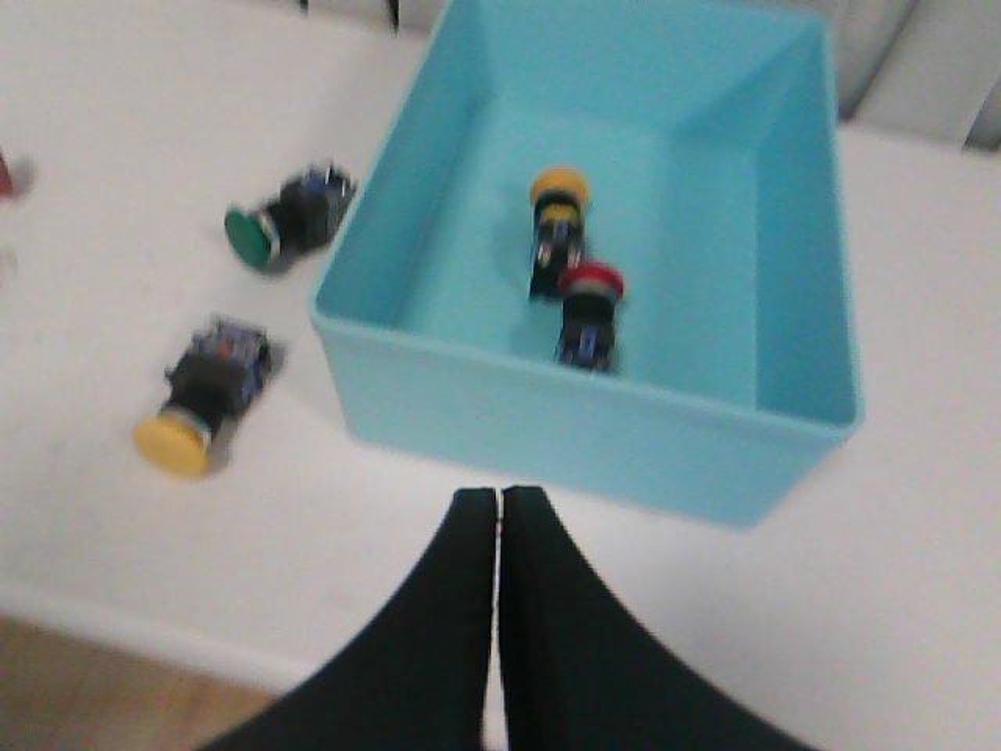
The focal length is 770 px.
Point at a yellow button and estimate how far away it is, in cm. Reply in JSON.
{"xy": [168, 441], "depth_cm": 36.9}
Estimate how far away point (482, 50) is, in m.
0.544
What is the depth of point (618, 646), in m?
0.072
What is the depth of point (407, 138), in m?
0.427
